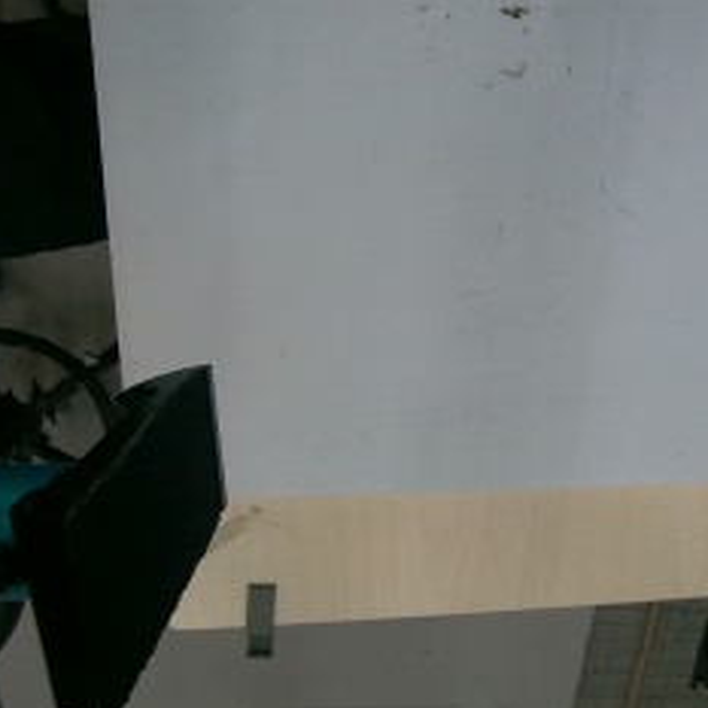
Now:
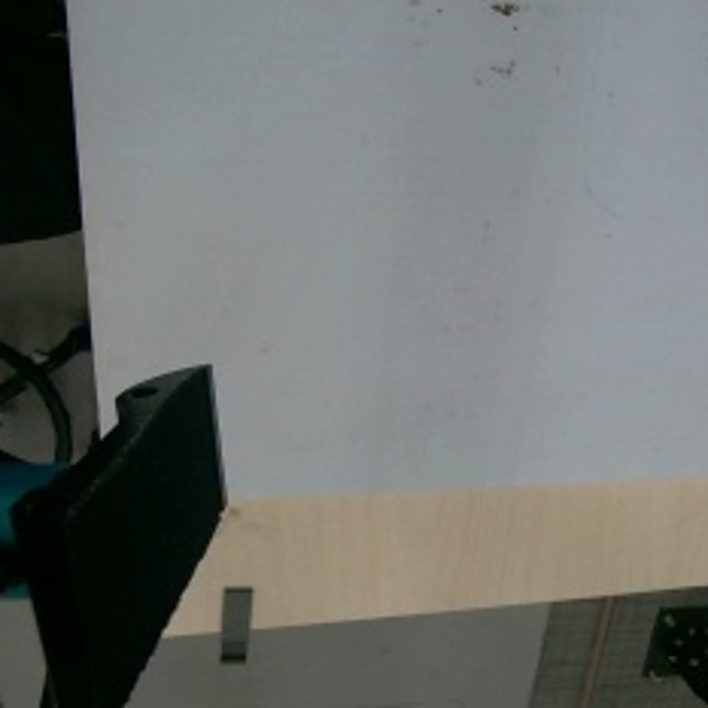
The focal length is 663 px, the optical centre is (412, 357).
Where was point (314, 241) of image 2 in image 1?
[328, 246]
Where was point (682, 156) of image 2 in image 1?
[702, 154]
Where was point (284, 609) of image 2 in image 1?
[306, 606]
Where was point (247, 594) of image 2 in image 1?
[271, 590]
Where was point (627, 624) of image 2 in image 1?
[674, 633]
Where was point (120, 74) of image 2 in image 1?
[140, 89]
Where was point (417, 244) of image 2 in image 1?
[430, 247]
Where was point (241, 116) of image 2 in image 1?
[256, 126]
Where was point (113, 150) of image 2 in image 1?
[136, 162]
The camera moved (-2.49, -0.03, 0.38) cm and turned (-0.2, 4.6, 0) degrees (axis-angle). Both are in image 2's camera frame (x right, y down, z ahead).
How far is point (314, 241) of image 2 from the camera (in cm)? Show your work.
In image 1: (328, 246)
Lens distortion: small
With the camera's turn undone = (328, 246) rotated by (0.2, -4.6, 0) degrees = (273, 242)
Parallax in x = 273 - 314 = -41 px
Pixels from centre = 273 - 412 = -139 px
Depth = (focal length * move right - pixels from centre * move ahead) / parallax = (663 * (-2.49) - (-139) * 0.38) / (-41) = (-1650.87 - (-52.82)) / (-41) = -1598.05 / (-41) = 39.0 cm
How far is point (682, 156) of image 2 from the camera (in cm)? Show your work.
In image 1: (702, 154)
Lens distortion: small
With the camera's turn undone = (702, 154) rotated by (0.2, -4.6, 0) degrees = (641, 158)
Parallax in x = 641 - 682 = -41 px
Pixels from centre = 641 - 412 = 229 px
Depth = (focal length * move right - pixels from centre * move ahead) / parallax = (663 * (-2.49) - 229 * 0.38) / (-41) = (-1650.87 - 87.02) / (-41) = -1737.89 / (-41) = 42.4 cm
